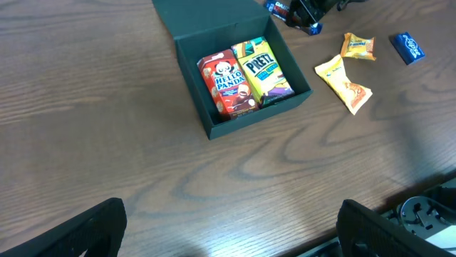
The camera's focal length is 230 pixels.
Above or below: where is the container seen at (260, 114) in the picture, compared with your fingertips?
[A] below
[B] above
[B] above

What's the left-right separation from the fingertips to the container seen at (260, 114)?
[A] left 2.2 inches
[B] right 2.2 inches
[B] right 2.2 inches

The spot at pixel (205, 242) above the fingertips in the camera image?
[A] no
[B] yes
[A] no

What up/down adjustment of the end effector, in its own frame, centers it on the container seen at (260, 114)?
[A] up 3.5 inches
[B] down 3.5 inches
[B] down 3.5 inches

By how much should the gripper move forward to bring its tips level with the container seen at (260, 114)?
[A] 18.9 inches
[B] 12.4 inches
[B] 12.4 inches

